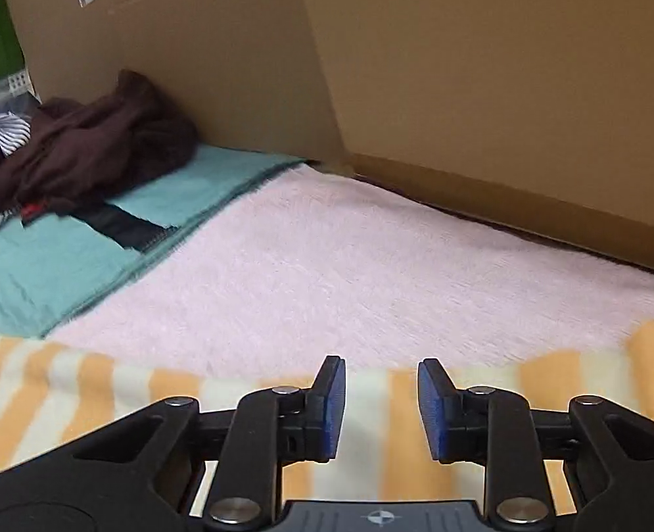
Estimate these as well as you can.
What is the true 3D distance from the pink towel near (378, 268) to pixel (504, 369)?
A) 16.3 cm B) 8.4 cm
B
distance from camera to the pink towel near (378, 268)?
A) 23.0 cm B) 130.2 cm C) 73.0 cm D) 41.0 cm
A
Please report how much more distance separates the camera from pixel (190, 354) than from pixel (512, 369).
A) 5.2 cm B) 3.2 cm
A
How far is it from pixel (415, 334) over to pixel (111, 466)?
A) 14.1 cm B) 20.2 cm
A
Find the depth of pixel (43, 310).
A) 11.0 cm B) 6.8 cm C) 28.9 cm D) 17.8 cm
C
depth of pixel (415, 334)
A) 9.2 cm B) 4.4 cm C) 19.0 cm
C
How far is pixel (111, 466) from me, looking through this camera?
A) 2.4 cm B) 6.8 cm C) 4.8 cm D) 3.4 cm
B
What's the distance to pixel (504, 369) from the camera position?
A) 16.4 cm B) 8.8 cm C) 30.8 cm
A
